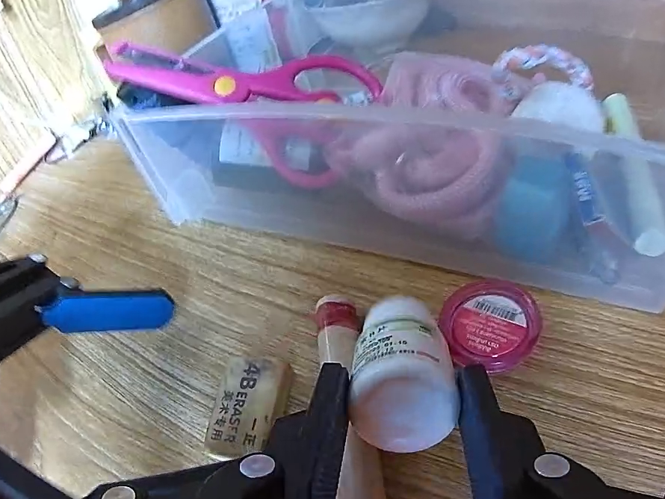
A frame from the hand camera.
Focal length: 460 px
Operator: Which of the two, the pink scissors located at (160,71) or the small white bottle located at (405,385), is further from the camera?
Robot: The pink scissors
Operator: How about the small white bottle located at (405,385), does it exceed 5 cm across? True or false?
Robot: False
